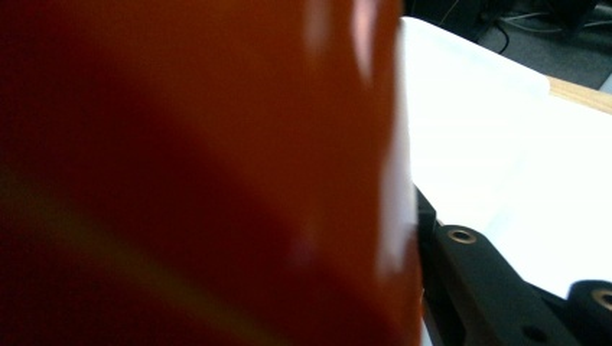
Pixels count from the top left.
Input: Camera-to-point (526, 38) range? Measure in metres. Leave out the unit.
Output: 1.47
Input: In the actual world, point (469, 32) is how far from point (523, 179)? Measure in metres. Leave out the unit.
Output: 1.36
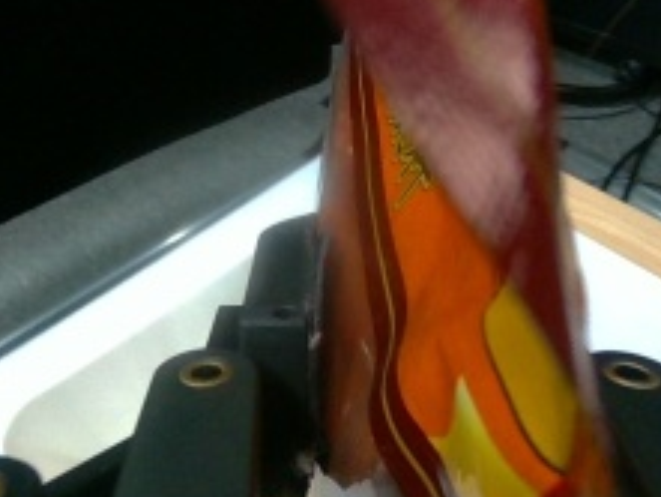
Input: Camera-to-point (584, 82) range? Measure in metres. Leave out the unit.
Output: 1.58
Input: In the actual world, point (22, 324) is how far from point (584, 151)? Measure in metres. Leave out the unit.
Output: 1.22
